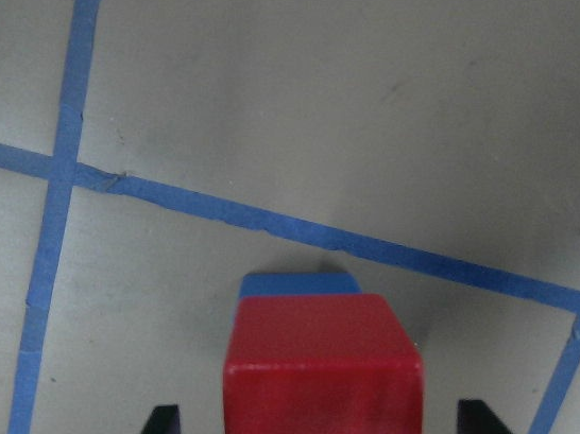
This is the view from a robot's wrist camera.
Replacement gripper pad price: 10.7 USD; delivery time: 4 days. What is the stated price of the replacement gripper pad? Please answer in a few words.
10.7 USD

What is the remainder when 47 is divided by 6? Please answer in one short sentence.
The remainder is 5.

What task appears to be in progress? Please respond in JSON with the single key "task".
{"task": "handling or stacking blocks"}

how far the red block at [323, 394] from gripper fingers
4.3 cm

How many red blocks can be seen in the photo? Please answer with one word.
One

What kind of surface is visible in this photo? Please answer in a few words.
A plain grey surface with blue tape lines

